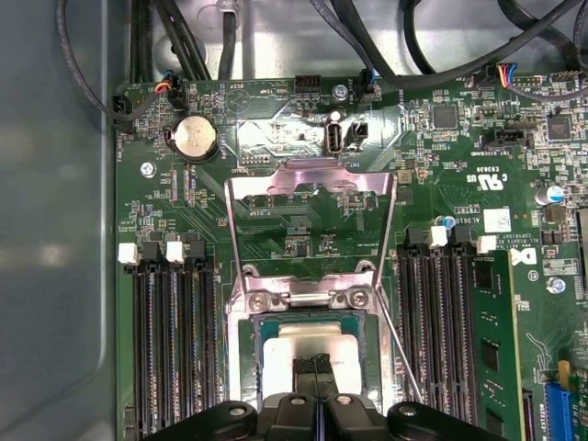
- What's the depth to the cpu cover near (x=312, y=182)?
(a) 3.1 cm
(b) 17.2 cm
(c) 5.5 cm
(d) 9.7 cm
- b
- Which one is less deep in the scene, the point at (x=506, y=92) or the point at (x=78, y=409)?
(a) the point at (x=506, y=92)
(b) the point at (x=78, y=409)
- b
- what is distance of the point at (x=484, y=125) to the camera
(a) 18.1 cm
(b) 10.3 cm
(c) 31.7 cm
(d) 55.5 cm
- a
